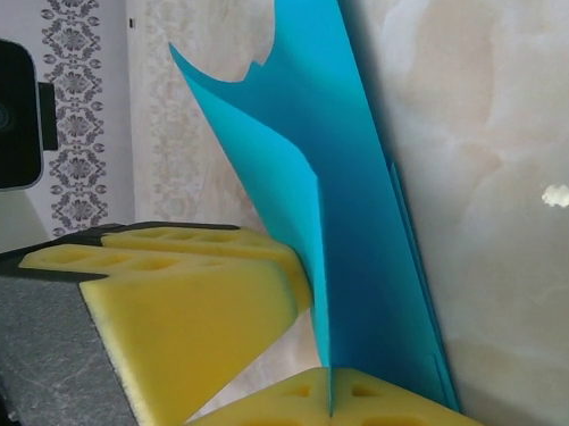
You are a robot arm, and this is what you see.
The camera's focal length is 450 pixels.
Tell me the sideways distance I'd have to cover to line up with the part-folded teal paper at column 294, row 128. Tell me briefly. For the part-folded teal paper: 0.010 m left.
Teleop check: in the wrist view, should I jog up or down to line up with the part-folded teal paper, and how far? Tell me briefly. 0.044 m up in the wrist view.
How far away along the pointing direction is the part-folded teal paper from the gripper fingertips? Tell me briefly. The part-folded teal paper is 0.044 m ahead.
